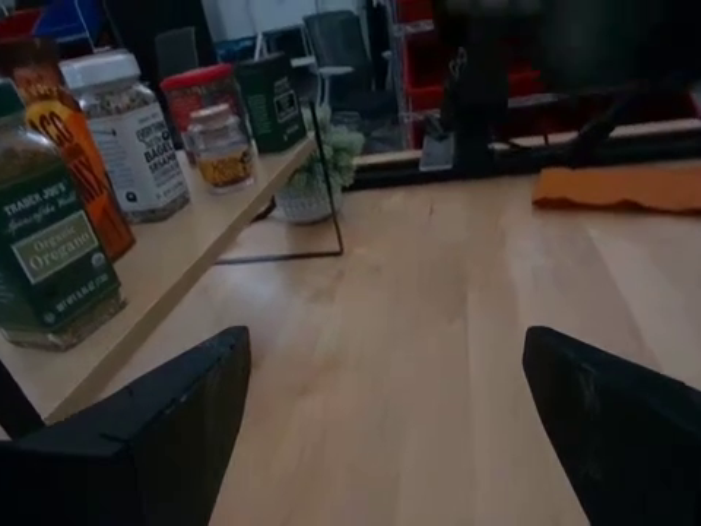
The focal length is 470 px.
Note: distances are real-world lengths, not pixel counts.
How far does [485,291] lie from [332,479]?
231 millimetres

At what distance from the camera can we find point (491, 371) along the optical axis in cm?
35.1

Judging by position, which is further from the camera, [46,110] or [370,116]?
[370,116]

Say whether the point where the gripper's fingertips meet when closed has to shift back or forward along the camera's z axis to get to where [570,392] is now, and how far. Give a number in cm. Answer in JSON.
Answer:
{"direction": "back", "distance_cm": 2.0}

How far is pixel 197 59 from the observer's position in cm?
359.6

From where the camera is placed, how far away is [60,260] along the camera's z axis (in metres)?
0.196

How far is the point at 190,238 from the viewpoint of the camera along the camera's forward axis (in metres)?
0.292

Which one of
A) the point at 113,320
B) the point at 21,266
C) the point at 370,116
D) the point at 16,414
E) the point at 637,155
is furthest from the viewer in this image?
the point at 370,116

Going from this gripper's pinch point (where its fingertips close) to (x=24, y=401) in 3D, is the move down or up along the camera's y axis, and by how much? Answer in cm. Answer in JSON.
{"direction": "down", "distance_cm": 2.5}

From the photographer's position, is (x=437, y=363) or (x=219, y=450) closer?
(x=219, y=450)

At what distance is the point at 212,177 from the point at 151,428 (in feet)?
1.028

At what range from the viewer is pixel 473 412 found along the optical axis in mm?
320

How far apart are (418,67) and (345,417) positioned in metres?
1.905

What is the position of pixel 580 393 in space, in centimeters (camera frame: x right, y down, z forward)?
(4.2, 2.4, 8.6)

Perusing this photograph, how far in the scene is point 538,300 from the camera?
16.44 inches

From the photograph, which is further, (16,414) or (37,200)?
(37,200)

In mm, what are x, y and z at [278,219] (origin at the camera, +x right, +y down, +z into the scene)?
(-107, -63, 700)

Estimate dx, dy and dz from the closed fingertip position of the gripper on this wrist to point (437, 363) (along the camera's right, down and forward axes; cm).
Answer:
(5.8, 5.8, 25.9)

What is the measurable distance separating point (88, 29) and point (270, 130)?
4.772 metres

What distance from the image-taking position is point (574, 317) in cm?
38.9

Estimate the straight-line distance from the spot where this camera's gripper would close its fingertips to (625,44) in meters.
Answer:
0.128

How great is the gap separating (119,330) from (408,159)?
0.641 metres

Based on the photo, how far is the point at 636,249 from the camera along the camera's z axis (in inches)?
18.18

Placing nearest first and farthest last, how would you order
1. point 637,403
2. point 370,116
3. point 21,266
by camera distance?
point 637,403 < point 21,266 < point 370,116

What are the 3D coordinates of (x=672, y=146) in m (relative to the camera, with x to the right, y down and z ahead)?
(0.433, -0.156, 0.633)

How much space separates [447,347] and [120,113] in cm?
29.0

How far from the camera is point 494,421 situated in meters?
0.311
